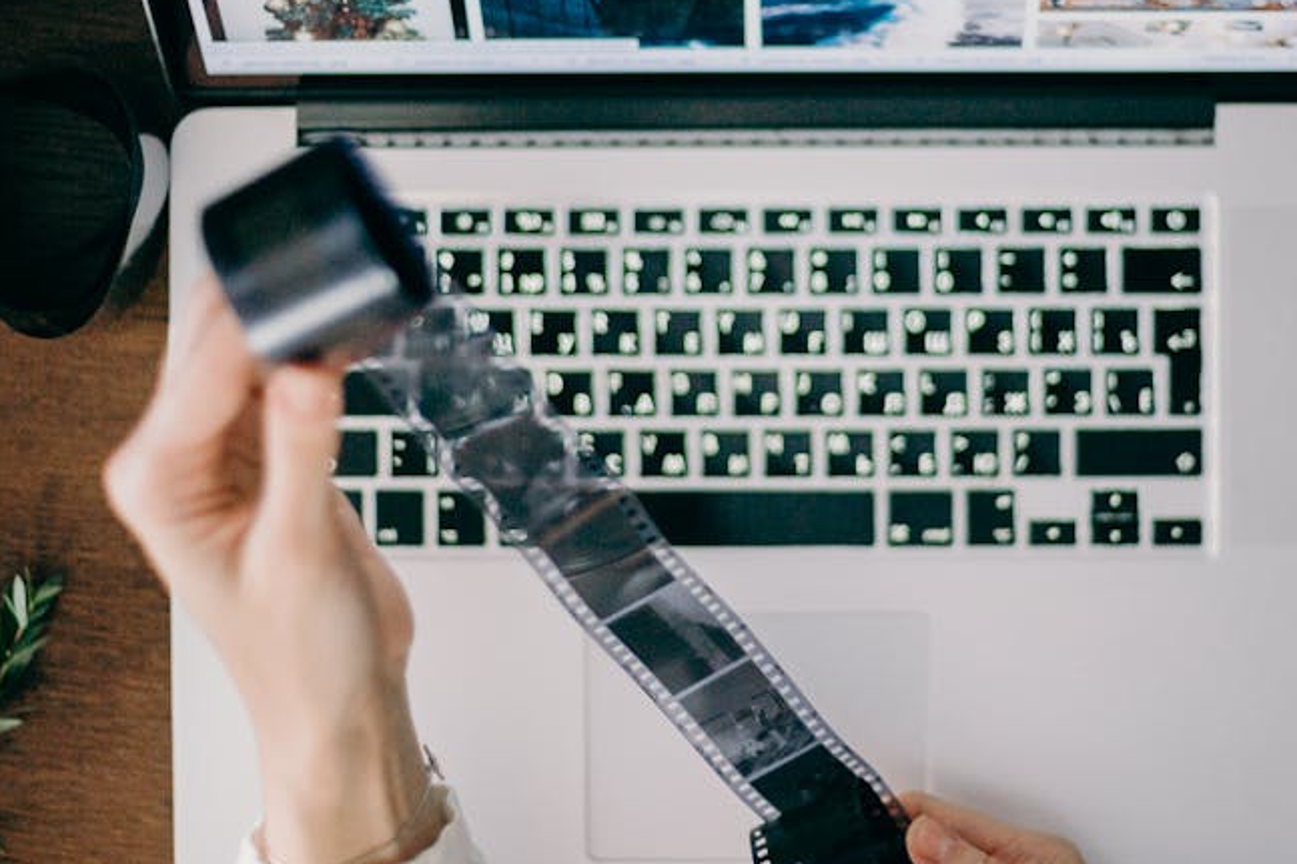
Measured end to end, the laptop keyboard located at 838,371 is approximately 0.246 m.
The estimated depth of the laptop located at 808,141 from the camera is 0.636 m.
